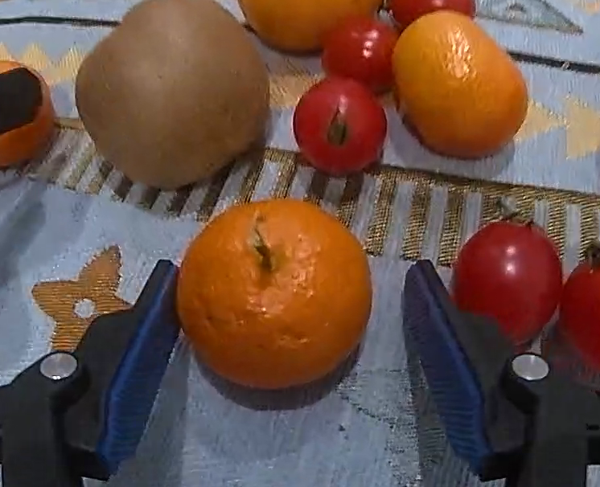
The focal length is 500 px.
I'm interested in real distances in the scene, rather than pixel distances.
Operator: Between point 589,272 and point 478,435, how far is it? Round it.
Robot: 6 cm.
Operator: Figure out whether point 192,78 or point 343,40 is nearer the camera.
Robot: Point 192,78.
Operator: What's the depth to point 460,134? Round it.
Robot: 13 cm.
Operator: Given point 589,272 and point 478,435, return the one farther from the camera.
Robot: Point 589,272.
Operator: What's the camera's distance to point 597,165? Round it.
Robot: 14 cm.
